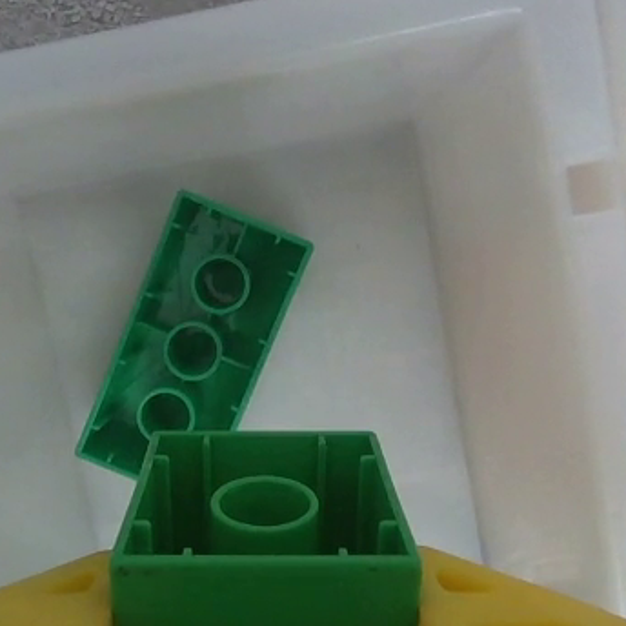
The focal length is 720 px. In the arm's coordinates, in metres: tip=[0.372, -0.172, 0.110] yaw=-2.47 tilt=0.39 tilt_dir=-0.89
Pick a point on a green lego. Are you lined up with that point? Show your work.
Green lego: pixel (264, 568)
Spot straight below the gripper: (260, 593)
Error right in the picture ≈ 0.001 m
Error up in the picture ≈ 0.011 m
Picture right, in the arm's axes = (cos(yaw), sin(yaw)) = (cos(-2.47), sin(-2.47)) = (-0.783, -0.622)
Picture up, in the arm's axes = (-sin(yaw), cos(yaw)) = (0.622, -0.783)
Move = error right × picture right + error up × picture up = 0.001 × (-0.783, -0.622) + 0.011 × (0.622, -0.783) = (0.006, -0.009) m
Goal = tip + move = (0.372, -0.172) + (0.006, -0.009) = (0.378, -0.181) m
Distance to move = √(0.006² + (-0.009)²) = 0.011 m
Lined up (within 0.02 m)? 0.011 < 0.02, so yes
